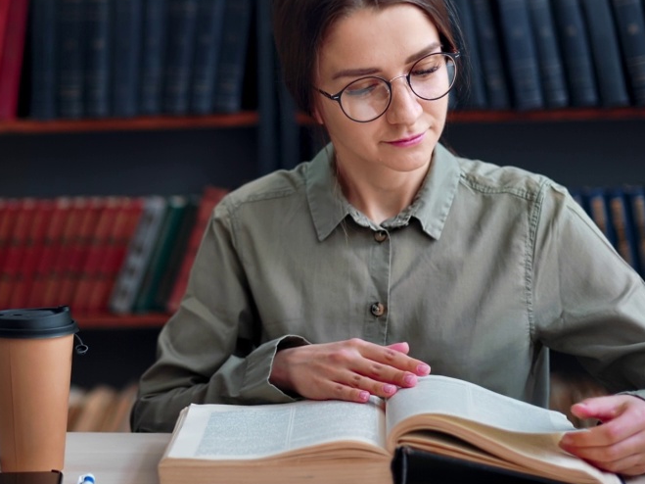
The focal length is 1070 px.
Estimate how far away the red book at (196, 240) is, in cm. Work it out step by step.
Opposite edges: (218, 188), (167, 311)
Real size ≈ 29.2 cm
Apparent size = √((218 − 167)² + (311 − 188)²) = 133 px
Depth = focal length × real size / apparent size = 1070 × 29.2 / 133 = 234.9 cm
